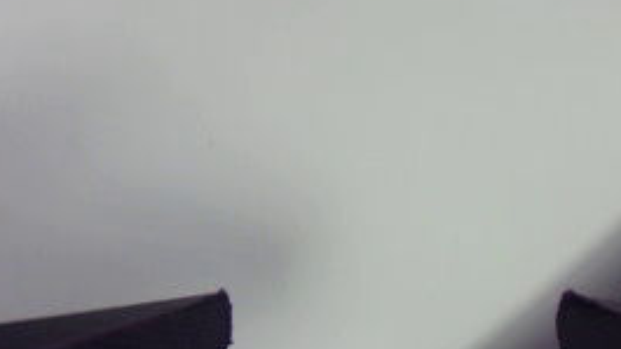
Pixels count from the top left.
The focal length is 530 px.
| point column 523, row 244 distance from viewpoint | 9 inches. |
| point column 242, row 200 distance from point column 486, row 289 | 5 inches. |
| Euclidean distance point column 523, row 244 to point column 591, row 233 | 2 inches. |
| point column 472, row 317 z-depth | 9 inches. |
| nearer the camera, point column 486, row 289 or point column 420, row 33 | Point column 486, row 289. |
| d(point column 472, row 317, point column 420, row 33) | 6 inches. |
